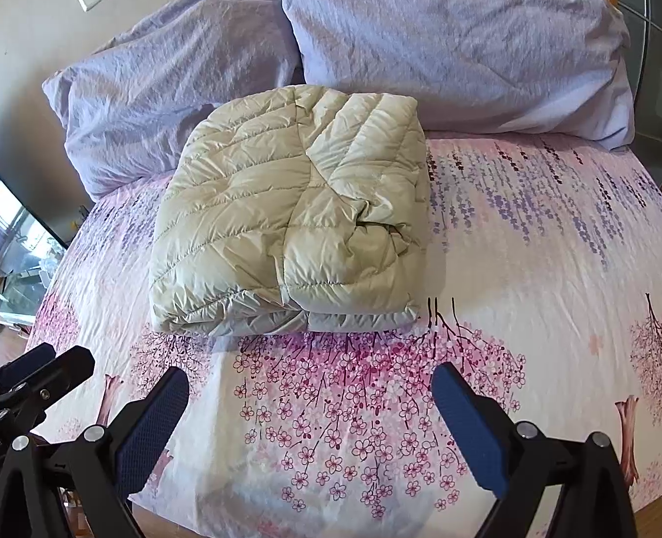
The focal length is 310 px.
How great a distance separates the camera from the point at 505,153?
372mm

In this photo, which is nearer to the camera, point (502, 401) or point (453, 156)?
point (502, 401)

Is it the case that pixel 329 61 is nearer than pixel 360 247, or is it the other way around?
pixel 360 247

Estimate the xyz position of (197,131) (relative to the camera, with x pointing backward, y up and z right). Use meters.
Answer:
(-0.342, 0.182, -0.171)

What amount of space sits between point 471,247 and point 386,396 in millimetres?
173

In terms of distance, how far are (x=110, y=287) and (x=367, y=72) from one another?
0.48 metres

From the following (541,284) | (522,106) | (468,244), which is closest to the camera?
(541,284)

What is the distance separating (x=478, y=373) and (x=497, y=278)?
0.321 feet

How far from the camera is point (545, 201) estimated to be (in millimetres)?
310

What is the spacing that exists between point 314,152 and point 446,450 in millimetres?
286

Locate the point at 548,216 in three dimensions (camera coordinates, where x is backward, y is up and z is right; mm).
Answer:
(-297, 66, 264)

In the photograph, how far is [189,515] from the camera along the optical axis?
0.599ft

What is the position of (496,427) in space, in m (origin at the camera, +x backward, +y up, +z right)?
(-0.069, -0.044, 0.048)

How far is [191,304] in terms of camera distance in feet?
0.73

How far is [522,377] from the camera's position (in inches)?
8.31

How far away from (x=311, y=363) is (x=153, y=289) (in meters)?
0.16

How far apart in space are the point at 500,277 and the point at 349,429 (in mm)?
200

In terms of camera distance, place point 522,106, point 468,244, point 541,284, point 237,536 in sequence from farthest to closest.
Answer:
1. point 522,106
2. point 468,244
3. point 541,284
4. point 237,536

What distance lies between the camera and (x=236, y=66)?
37.2 centimetres

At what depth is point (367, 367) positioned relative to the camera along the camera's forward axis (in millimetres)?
248

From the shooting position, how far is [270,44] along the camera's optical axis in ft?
1.19

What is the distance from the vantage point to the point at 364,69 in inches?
13.83
